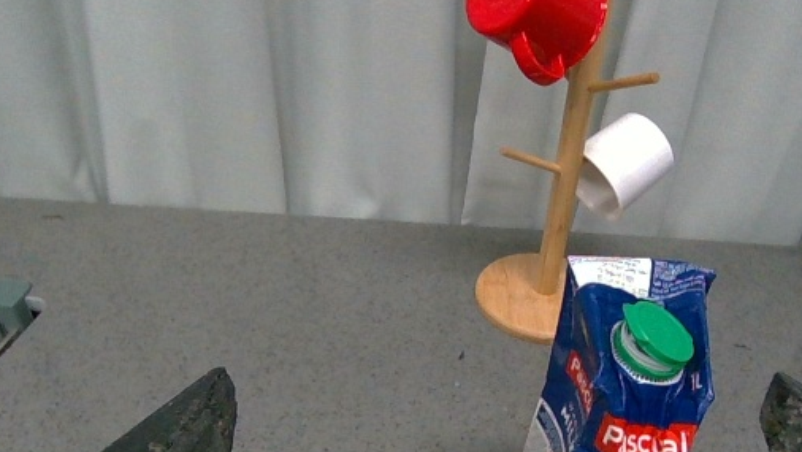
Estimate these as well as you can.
left/right shift for the red cup @ 533,2 (cm; count right as positive): 5.0
vertical error from the tool axis to the red cup @ 533,2, wrist view (cm; use signs: + is down): -2.0
fingers to the red cup @ 533,2 forward along the approach axis (cm): 33.8
